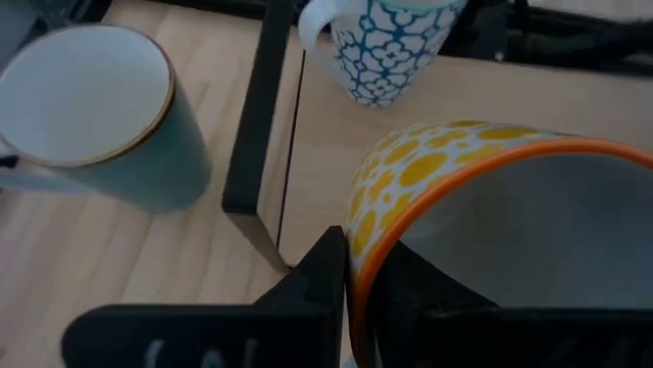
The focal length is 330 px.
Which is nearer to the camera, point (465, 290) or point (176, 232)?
point (465, 290)

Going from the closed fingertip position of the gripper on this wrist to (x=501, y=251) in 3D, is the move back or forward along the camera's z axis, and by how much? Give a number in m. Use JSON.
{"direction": "forward", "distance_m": 0.031}

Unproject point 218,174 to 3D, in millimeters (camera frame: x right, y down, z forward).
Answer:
(-98, -12, 293)

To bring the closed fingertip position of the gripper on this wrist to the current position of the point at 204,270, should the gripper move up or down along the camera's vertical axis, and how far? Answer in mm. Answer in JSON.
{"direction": "down", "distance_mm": 47}

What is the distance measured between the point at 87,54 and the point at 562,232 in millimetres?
260

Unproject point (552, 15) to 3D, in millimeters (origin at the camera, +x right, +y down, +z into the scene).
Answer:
(236, -181, 344)

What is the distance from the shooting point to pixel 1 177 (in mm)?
205

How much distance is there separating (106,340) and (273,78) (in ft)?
0.33

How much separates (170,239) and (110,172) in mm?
101

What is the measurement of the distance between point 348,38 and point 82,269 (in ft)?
0.87

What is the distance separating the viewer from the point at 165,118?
0.18 m

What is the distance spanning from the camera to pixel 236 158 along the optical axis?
0.11 m

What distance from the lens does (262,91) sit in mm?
116

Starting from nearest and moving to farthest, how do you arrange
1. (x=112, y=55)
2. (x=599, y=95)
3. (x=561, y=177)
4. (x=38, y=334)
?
(x=561, y=177), (x=112, y=55), (x=38, y=334), (x=599, y=95)

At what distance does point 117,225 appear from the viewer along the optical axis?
27.1cm

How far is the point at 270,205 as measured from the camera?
0.927 ft

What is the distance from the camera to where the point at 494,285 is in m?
0.14

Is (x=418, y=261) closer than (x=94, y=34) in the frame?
Yes

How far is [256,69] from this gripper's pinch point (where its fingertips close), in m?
0.07

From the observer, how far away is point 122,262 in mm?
261

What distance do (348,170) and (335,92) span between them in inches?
2.85

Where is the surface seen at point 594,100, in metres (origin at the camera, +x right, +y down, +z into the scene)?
(0.242, -0.079, 0.298)

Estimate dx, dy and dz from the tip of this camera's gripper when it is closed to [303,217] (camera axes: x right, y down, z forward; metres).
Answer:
(-0.028, 0.002, 0.130)

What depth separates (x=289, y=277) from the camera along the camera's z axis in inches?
2.77

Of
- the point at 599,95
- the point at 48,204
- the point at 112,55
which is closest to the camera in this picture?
the point at 112,55

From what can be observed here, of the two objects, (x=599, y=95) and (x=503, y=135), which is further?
(x=599, y=95)

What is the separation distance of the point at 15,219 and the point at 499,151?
0.35 meters
